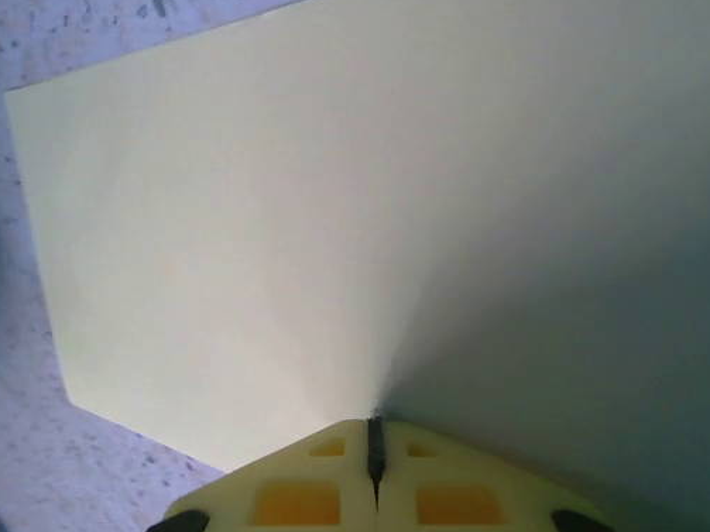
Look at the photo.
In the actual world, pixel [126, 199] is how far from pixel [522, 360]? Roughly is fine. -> 97 mm
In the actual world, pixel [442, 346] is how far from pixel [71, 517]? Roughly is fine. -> 201 mm
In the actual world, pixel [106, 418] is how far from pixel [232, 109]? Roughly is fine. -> 117 mm
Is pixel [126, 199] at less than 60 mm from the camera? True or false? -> false
